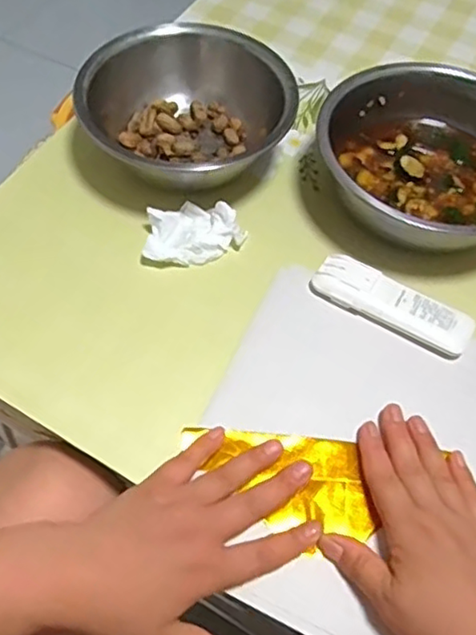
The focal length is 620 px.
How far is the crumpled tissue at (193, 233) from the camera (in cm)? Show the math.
Opposite edges: (146, 237), (247, 235)
Actual size ≈ 8.6 cm
Apparent size = √((247 - 146)² + (237 - 235)²) = 101 px
Depth = focal length × actual size / apparent size = 620 × 8.6 / 101 = 52.8 cm
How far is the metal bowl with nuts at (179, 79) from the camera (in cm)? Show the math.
Opposite edges: (72, 102), (298, 102)
Actual size ≈ 20.8 cm
Apparent size = 298 - 72 = 226 px
Depth = focal length × actual size / apparent size = 620 × 20.8 / 226 = 57.1 cm
